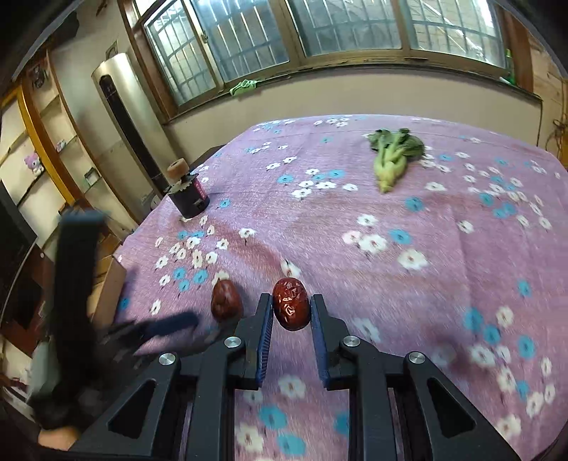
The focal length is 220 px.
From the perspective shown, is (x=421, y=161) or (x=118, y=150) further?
(x=118, y=150)

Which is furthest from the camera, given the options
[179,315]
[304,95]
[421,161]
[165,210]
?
[304,95]

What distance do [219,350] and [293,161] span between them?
0.349 meters

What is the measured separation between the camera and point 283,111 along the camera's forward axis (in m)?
1.150

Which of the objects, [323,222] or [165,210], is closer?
[323,222]

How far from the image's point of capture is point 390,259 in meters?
0.185

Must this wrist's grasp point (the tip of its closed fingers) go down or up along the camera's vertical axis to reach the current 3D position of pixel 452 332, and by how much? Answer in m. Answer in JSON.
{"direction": "down", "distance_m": 0.029}

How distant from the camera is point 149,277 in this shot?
27.1 cm

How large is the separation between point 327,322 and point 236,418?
0.399 ft

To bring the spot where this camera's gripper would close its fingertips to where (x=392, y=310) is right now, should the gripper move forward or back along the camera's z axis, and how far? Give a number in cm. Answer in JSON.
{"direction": "forward", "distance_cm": 2.5}

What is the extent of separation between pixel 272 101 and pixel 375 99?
610mm

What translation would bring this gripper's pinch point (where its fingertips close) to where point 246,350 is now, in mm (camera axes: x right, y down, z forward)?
(-18, 5, -52)

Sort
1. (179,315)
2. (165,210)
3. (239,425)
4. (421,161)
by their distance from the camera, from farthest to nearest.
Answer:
(165,210)
(421,161)
(179,315)
(239,425)

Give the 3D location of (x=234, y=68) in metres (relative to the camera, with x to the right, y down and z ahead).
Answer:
(-0.410, -1.311, 1.197)

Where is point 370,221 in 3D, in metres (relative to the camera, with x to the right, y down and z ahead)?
(0.087, -0.025, 0.224)

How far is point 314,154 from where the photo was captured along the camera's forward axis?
0.364 m

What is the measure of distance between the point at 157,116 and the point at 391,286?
7.148 feet

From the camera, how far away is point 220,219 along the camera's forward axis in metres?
0.294

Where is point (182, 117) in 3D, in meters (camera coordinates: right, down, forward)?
(-0.917, -1.084, 1.476)

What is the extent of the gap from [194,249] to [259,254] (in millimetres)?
105

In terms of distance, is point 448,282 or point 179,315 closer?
point 448,282

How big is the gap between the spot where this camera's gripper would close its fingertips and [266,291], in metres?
0.075

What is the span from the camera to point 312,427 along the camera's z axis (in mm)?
112

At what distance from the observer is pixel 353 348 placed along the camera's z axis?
75 millimetres

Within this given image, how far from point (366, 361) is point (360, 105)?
121.1cm

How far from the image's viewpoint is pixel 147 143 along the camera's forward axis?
4.539 feet

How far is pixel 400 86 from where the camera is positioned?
75.6 cm
